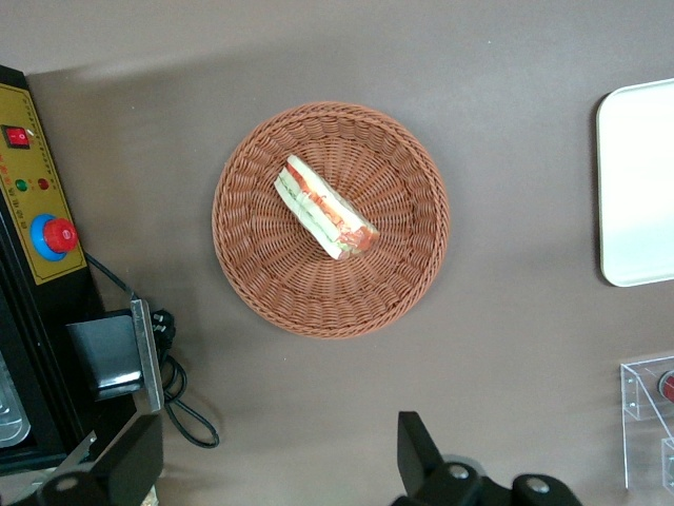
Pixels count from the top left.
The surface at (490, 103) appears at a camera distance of 0.524 meters.
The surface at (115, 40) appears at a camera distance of 0.511 meters.
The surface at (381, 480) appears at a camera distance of 0.645 meters.
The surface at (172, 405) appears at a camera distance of 0.619 meters.
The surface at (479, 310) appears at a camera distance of 0.584 meters.
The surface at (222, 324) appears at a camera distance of 0.591 meters.
